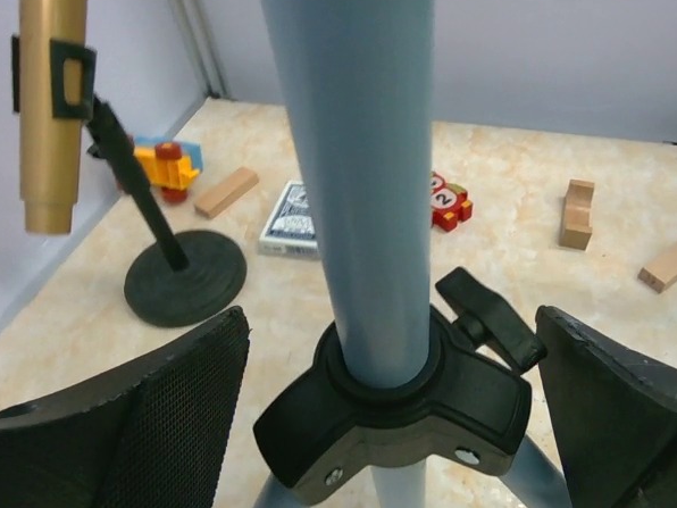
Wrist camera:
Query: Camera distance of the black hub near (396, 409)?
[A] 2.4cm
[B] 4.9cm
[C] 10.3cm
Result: C
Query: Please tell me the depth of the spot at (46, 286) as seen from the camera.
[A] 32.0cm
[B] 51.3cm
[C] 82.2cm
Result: B
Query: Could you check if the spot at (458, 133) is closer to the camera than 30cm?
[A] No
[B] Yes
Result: A
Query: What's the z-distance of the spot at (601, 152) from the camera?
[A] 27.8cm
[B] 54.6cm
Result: B
